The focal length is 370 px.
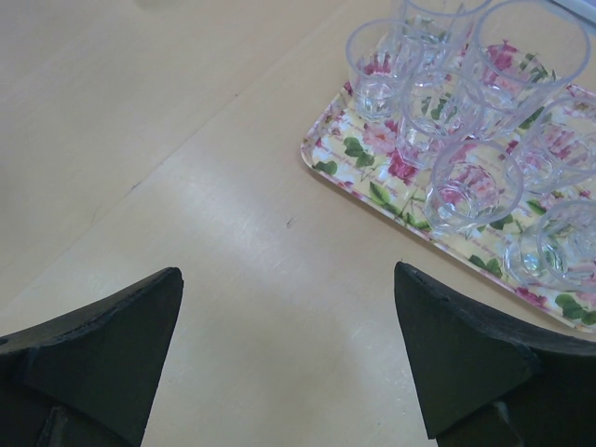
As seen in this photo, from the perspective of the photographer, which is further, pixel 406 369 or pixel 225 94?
pixel 225 94

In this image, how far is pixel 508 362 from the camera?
6.8 cm

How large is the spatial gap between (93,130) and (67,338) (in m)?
0.37

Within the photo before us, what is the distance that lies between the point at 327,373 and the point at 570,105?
0.34 meters

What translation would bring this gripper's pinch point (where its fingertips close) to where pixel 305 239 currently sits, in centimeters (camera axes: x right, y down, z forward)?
(1.1, -0.7, 18.4)

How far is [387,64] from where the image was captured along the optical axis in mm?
376

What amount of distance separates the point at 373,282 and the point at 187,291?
0.537 ft

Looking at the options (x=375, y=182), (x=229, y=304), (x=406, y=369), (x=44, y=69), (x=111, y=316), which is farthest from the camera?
(x=44, y=69)

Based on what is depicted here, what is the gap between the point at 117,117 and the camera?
0.38m

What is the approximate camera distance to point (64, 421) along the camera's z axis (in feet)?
0.25

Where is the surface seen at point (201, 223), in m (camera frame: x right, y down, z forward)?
(-0.092, -0.003, 0.344)

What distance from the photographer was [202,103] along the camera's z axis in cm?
38.3

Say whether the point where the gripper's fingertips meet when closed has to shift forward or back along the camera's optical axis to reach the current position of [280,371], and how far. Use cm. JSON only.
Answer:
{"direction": "forward", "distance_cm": 15.2}

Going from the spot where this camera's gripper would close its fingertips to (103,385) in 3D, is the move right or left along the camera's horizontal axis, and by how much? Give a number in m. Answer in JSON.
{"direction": "left", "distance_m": 0.043}

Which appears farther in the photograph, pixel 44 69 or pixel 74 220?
pixel 44 69

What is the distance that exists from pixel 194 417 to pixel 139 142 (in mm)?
265

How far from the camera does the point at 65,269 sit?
0.34 m

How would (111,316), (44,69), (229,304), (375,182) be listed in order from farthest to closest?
(44,69)
(375,182)
(229,304)
(111,316)

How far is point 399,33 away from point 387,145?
0.431 feet

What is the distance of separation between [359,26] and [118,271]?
0.35 metres

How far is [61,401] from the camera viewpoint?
0.245 ft

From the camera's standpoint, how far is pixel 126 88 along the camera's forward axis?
1.295 feet

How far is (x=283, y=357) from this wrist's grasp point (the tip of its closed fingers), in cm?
17.9

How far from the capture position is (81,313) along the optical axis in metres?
0.10

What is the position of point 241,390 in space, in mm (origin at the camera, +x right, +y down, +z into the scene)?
(-47, 134, 298)

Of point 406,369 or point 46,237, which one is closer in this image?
point 406,369

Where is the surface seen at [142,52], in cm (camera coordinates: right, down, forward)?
(-17.6, -19.4, 40.8)
